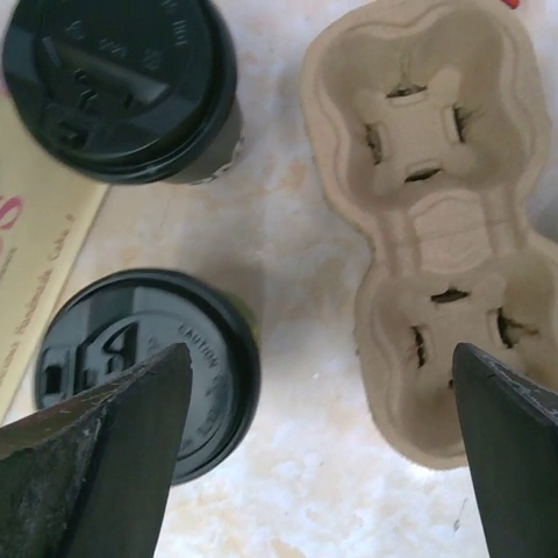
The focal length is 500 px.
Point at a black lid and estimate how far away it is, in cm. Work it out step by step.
Position in the image: (117, 66)
Edges: (9, 91), (235, 91)
Apparent size = 235 - 9 = 226 px
True size ~ 8.3 cm
Depth = focal length * true size / apparent size = 500 * 8.3 / 226 = 18.4 cm
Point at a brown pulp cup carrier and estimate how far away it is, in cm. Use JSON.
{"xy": [428, 121], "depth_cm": 26.6}
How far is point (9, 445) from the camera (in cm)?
7.4
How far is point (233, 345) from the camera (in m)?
0.196
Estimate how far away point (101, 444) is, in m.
0.088
